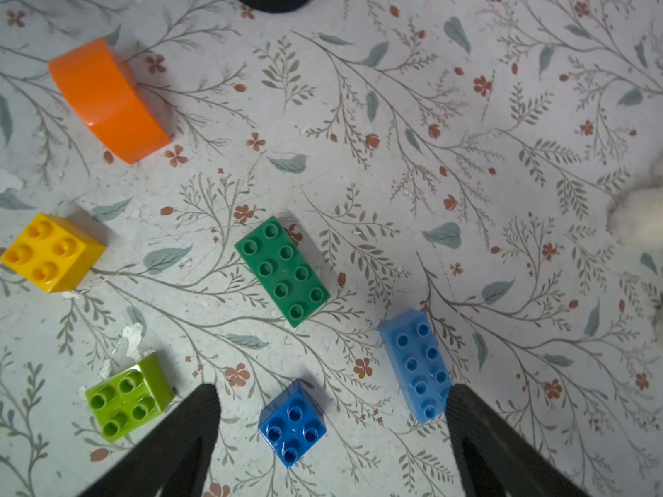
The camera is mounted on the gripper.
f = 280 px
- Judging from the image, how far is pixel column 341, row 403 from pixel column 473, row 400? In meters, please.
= 0.141
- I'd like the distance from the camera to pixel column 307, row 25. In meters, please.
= 0.214
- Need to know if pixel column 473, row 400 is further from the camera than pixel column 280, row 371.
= No.
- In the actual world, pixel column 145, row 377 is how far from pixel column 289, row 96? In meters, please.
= 0.200
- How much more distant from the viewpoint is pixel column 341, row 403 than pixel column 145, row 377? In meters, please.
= 0.038
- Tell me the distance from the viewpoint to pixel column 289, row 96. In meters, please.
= 0.209
